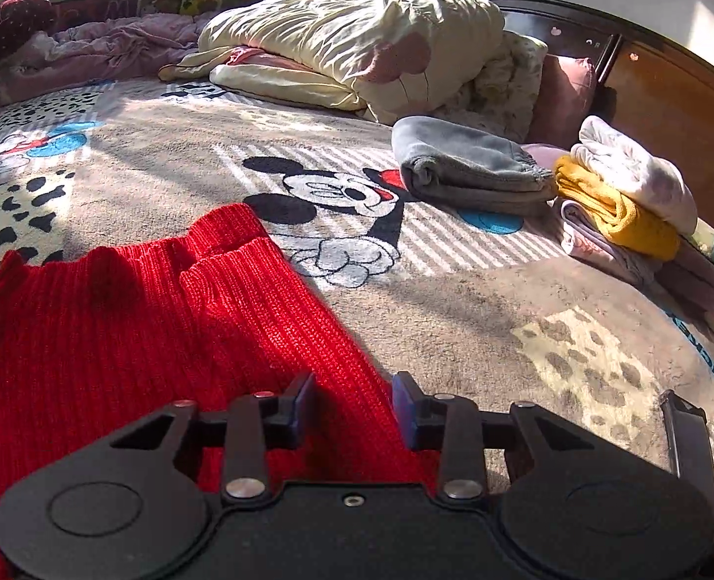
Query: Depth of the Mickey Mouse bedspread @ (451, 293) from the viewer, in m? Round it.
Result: About 0.29 metres.
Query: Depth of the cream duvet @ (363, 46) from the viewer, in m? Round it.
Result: About 0.62 metres.
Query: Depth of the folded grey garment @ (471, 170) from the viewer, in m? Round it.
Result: About 0.43 metres.
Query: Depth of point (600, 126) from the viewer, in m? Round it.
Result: About 0.41 metres.
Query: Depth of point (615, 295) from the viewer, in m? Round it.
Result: About 0.37 metres.
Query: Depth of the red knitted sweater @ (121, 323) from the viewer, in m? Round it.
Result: About 0.17 metres.
